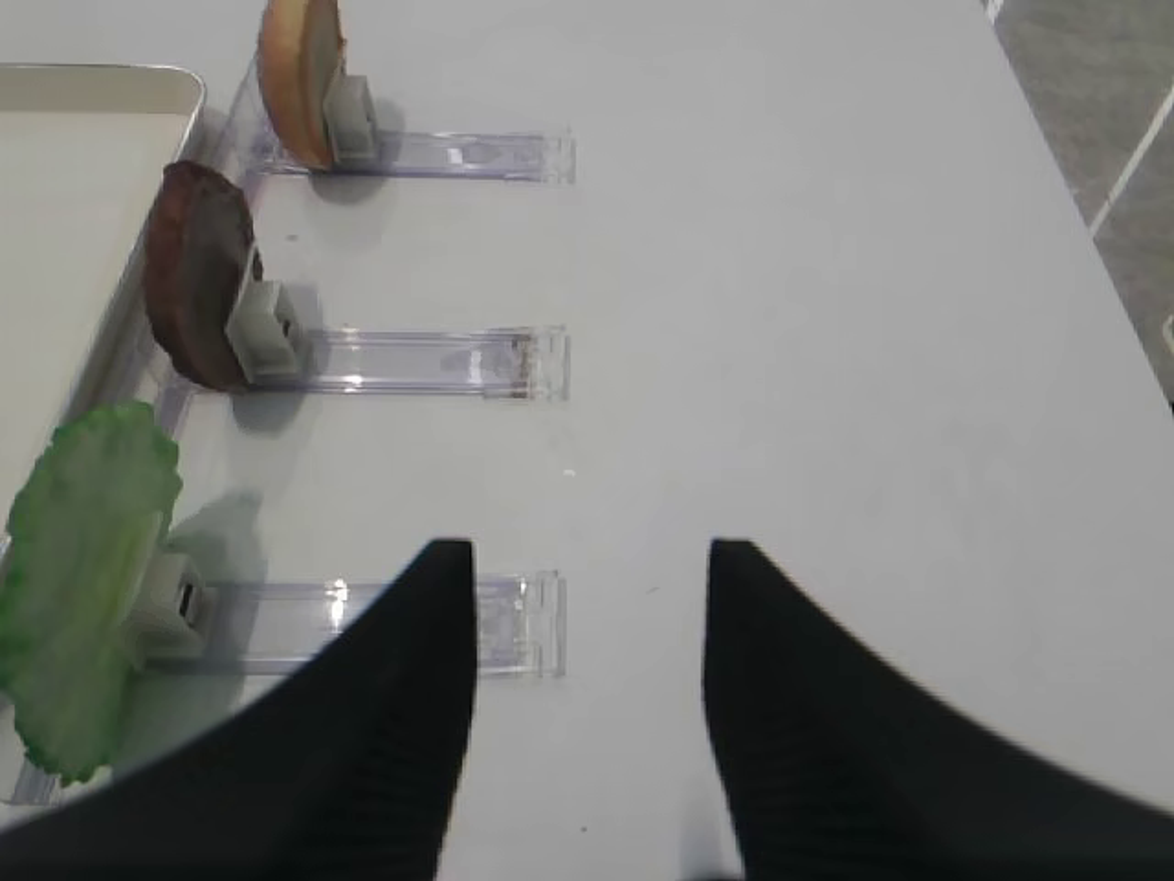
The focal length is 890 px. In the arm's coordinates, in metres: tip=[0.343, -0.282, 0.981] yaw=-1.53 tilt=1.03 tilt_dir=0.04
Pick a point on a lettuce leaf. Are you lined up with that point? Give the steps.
Lettuce leaf: pixel (83, 569)
Where the gripper would land if lowered straight down: (581, 880)
Gap right in the picture ≈ -0.147 m
Gap up in the picture ≈ 0.069 m
Picture right, in the arm's axes = (cos(yaw), sin(yaw)) = (cos(-1.53), sin(-1.53)) = (0.041, -0.999)
Picture up, in the arm's axes = (-sin(yaw), cos(yaw)) = (0.999, 0.041)
Move = gap right * picture right + gap up * picture up = -0.147 * (0.041, -0.999) + 0.069 * (0.999, 0.041) = (0.063, 0.150) m
New position = tip + move = (0.343, -0.282) + (0.063, 0.150) = (0.406, -0.132) m
Distance to move = sqrt(0.063^2 + 0.150^2) = 0.163 m
Lined up (within 0.02 m)? 0.163 >= 0.02, so no
